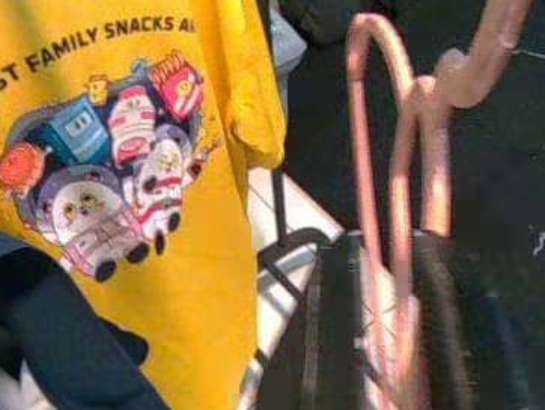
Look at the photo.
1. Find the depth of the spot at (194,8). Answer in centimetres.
54.8
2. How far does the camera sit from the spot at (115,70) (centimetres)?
50.4
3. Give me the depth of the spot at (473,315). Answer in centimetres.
8.2
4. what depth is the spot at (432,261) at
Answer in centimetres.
9.3
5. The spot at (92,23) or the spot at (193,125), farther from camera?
spot at (193,125)
